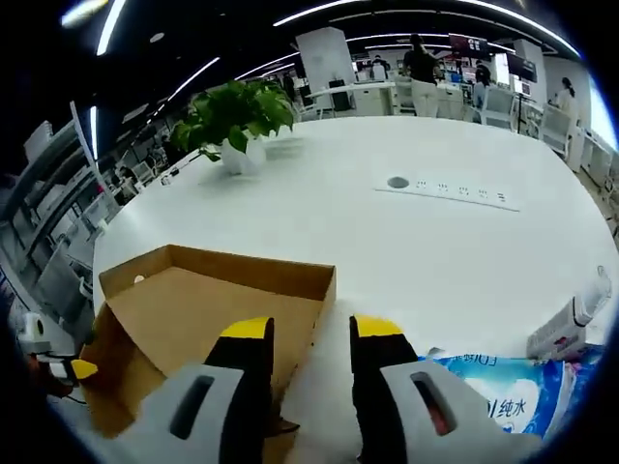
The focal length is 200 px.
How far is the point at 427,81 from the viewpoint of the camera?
5.287 feet

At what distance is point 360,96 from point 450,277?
302.7 centimetres

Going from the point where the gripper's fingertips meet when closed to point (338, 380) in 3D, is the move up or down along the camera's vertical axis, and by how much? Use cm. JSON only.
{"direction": "down", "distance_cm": 8.2}

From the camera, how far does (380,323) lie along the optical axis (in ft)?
0.30

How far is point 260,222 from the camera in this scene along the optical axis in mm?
359

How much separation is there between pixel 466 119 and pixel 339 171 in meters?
2.63

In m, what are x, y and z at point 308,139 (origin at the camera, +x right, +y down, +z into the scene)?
(-0.009, -0.314, 0.672)

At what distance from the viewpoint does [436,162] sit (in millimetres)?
369

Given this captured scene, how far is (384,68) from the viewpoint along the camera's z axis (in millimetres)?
3510

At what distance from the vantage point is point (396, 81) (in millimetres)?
2011

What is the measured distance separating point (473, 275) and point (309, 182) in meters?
0.35

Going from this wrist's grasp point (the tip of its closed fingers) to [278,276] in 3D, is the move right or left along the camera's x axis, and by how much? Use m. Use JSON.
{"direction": "left", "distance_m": 0.046}

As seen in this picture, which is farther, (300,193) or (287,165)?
(287,165)

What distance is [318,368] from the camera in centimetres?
15.9

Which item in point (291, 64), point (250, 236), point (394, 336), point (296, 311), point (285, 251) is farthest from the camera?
point (291, 64)

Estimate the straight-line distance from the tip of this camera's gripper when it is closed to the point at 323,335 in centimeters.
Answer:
7.7

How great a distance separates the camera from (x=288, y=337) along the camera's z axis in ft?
0.52

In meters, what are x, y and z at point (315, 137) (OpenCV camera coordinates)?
(0.019, -0.321, 0.669)

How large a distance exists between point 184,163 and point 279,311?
1343 mm

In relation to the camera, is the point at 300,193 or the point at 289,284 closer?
the point at 289,284

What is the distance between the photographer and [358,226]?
289 mm

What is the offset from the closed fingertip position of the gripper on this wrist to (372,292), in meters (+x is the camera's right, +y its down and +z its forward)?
(0.056, 0.014, 0.080)

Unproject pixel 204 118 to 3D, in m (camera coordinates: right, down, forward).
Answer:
(-0.262, -0.273, 0.402)

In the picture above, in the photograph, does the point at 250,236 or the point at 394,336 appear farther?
the point at 250,236

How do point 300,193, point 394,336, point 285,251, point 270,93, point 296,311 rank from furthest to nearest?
point 270,93
point 300,193
point 285,251
point 296,311
point 394,336

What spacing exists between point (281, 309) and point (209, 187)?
541mm

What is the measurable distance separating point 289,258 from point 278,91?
0.47 meters
